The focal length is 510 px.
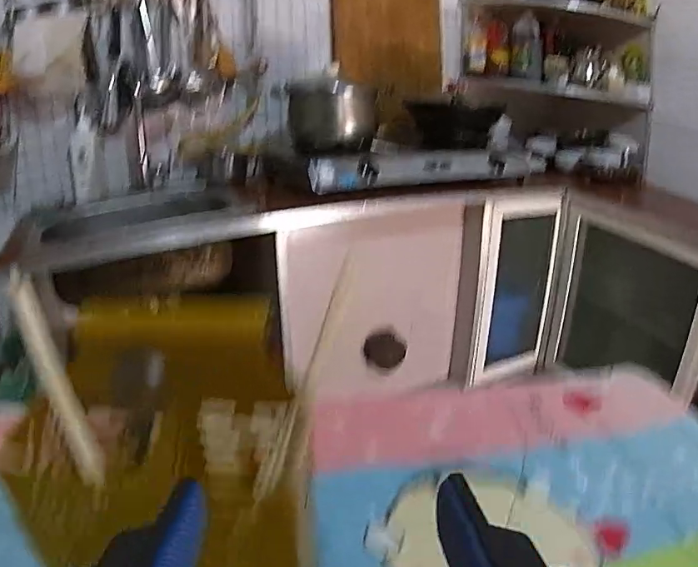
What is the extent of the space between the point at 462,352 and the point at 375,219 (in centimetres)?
54.8

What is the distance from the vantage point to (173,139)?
142.6 cm

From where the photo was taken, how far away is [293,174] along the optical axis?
1269 mm

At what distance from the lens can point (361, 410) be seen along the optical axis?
426 millimetres

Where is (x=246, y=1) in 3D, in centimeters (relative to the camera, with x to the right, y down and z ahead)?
(-30.0, -88.9, 140.5)

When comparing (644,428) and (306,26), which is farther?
(306,26)

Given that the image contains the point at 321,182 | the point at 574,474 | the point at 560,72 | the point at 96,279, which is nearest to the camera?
the point at 574,474

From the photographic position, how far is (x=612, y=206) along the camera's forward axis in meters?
1.327

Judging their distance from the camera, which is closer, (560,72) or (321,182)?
(321,182)

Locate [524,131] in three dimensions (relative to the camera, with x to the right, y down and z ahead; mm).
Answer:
(736, -654, 2014)

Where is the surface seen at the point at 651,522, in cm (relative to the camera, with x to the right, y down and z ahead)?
(22.0, 16.0, 28.9)

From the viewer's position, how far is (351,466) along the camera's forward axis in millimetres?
366

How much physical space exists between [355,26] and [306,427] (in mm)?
1655

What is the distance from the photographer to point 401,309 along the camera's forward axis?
4.666 feet

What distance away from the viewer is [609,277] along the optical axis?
1.406m

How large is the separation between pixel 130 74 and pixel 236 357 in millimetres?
1319

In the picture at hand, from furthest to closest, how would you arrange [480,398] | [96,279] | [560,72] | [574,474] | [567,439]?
[560,72], [96,279], [480,398], [567,439], [574,474]

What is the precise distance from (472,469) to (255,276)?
0.922m

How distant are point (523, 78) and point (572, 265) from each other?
753mm

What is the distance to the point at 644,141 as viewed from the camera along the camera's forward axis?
1.714m

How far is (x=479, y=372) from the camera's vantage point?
1.577m

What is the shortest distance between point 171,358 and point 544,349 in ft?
5.325

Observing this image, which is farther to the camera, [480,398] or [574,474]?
[480,398]
